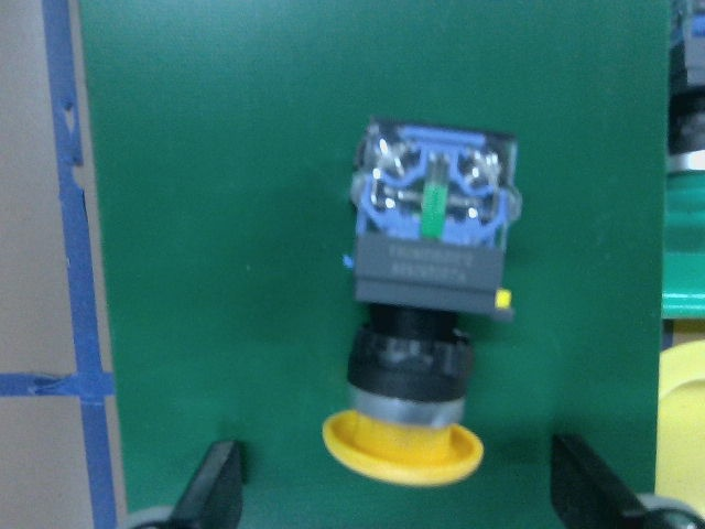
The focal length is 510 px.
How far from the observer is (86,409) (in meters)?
0.212

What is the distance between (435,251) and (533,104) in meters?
0.052

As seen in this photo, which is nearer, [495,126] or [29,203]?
[495,126]

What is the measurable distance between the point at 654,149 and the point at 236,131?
0.108 meters

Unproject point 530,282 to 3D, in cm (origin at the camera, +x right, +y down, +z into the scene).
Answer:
(4.7, 0.5, 13.7)

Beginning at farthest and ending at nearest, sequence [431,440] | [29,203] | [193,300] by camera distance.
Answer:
[29,203] → [193,300] → [431,440]

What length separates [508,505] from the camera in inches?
5.70

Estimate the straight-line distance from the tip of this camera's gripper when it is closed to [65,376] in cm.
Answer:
14.1

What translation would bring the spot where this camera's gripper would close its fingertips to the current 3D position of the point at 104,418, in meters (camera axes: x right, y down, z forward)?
(-0.116, 0.006, 0.053)

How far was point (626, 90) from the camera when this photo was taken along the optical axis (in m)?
0.131

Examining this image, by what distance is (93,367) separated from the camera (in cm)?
21.0

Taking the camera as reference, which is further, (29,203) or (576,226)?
(29,203)

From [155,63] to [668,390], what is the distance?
198mm

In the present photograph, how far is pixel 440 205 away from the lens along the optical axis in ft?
0.360

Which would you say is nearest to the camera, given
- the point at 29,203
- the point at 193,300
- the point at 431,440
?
the point at 431,440

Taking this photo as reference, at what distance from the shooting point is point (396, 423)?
111 mm

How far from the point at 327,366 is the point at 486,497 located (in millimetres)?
59

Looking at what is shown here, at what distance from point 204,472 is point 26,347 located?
128 millimetres

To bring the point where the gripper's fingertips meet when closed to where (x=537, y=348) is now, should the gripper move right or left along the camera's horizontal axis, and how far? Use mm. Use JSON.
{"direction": "right", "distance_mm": 38}

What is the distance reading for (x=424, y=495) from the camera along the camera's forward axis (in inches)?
5.66

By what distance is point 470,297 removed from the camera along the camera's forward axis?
11.0 centimetres

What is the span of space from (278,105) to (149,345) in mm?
71

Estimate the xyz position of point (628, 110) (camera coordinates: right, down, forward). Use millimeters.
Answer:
(70, -40, 131)

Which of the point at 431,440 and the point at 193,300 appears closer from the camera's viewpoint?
the point at 431,440

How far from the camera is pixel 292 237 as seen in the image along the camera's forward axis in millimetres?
134

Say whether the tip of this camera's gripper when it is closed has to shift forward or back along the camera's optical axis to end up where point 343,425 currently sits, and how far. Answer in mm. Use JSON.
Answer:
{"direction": "back", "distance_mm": 35}

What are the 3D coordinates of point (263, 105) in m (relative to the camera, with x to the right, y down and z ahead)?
(-0.023, -0.040, 0.129)
